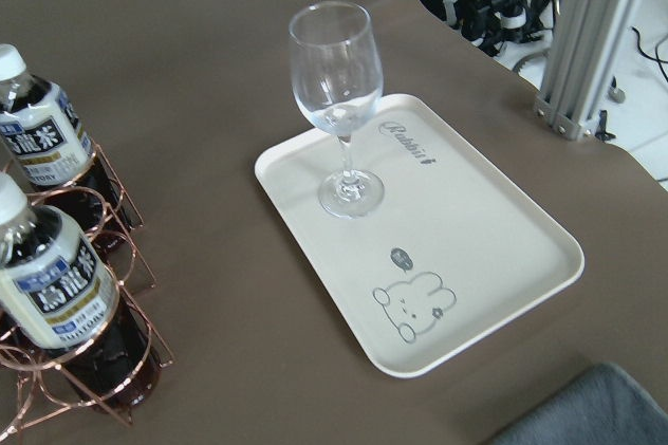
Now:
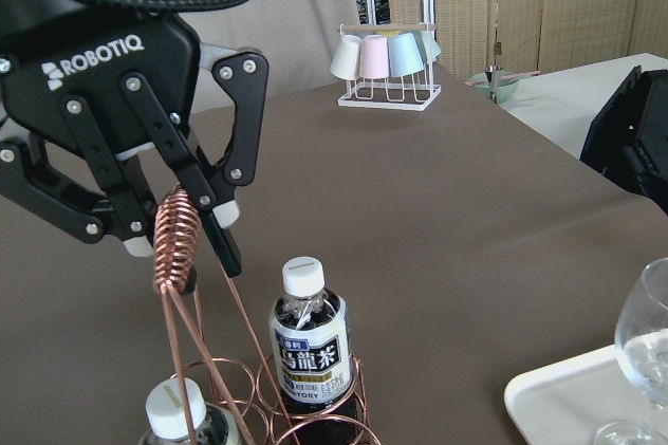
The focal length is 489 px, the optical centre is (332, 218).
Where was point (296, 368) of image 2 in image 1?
[22, 152]
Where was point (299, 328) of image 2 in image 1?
[8, 112]
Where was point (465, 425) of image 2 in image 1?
[224, 194]
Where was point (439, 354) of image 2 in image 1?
[209, 145]
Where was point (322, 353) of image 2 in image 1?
[40, 133]
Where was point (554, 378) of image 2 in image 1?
[300, 148]
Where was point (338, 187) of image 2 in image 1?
[128, 9]
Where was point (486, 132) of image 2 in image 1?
out of view
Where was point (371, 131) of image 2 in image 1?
out of view
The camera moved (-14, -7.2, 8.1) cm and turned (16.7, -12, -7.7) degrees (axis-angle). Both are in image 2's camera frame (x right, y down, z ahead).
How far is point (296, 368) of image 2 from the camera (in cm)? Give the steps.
Same point in image 1: (22, 152)
Lens distortion: small
With the camera's turn undone = (22, 152) rotated by (-16.7, 12, 7.7) degrees = (153, 265)
Parallax in x = 153 - 296 = -143 px
Pixels from centre = 153 - 332 = -179 px
Depth = (focal length * move right - pixels from centre * move ahead) / parallax = (489 * (-14) - (-179) * 8.1) / (-143) = (-6846 - (-1449.9)) / (-143) = -5396.1 / (-143) = 37.7 cm
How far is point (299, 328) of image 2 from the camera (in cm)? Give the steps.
Same point in image 1: (8, 112)
Lens distortion: small
With the camera's turn undone = (8, 112) rotated by (-16.7, 12, 7.7) degrees = (151, 229)
Parallax in x = 151 - 299 = -148 px
Pixels from centre = 151 - 332 = -181 px
Depth = (focal length * move right - pixels from centre * move ahead) / parallax = (489 * (-14) - (-181) * 8.1) / (-148) = (-6846 - (-1466.1)) / (-148) = -5379.9 / (-148) = 36.4 cm
